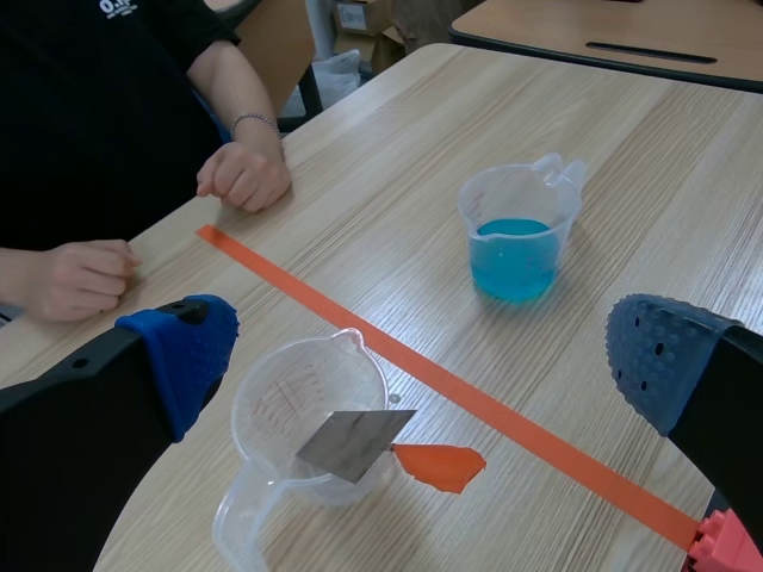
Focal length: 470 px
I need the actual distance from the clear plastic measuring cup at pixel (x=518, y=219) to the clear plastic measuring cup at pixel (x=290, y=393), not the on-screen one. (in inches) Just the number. 10.0
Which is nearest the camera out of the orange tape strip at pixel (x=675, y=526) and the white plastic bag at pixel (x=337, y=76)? orange tape strip
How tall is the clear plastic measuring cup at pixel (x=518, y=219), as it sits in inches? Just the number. 3.4
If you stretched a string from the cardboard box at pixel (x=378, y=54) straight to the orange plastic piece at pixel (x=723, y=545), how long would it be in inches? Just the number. 86.6
